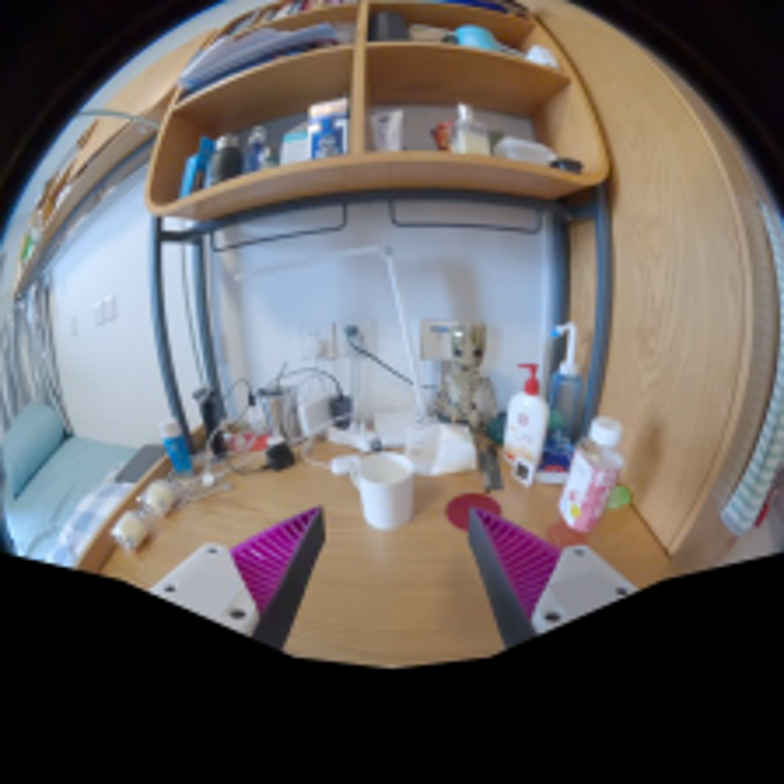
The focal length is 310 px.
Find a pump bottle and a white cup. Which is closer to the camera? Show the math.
Pump bottle: at (530, 425), depth ≈ 48.1 cm
White cup: at (383, 488), depth ≈ 37.5 cm
Depths: 37.5 < 48.1
Answer: white cup
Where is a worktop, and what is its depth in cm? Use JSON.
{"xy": [351, 596], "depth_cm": 30.0}
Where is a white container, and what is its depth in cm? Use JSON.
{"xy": [446, 446], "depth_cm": 52.3}
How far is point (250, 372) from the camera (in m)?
0.71
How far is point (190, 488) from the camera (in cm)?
46.3
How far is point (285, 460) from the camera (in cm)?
55.0
